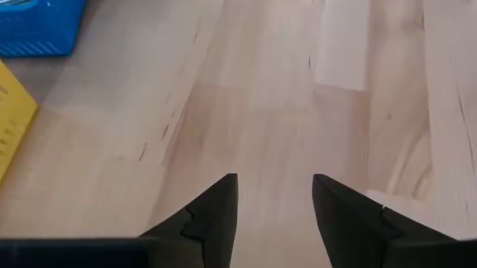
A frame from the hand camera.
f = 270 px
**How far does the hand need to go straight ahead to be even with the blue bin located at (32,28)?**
10.4 cm.

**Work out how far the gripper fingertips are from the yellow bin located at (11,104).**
18.7 cm.

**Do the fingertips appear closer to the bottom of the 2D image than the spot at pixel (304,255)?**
No.

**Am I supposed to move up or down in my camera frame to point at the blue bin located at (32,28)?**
Up.

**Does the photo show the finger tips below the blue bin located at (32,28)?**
Yes.

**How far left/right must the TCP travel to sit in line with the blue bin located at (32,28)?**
16.4 cm left.

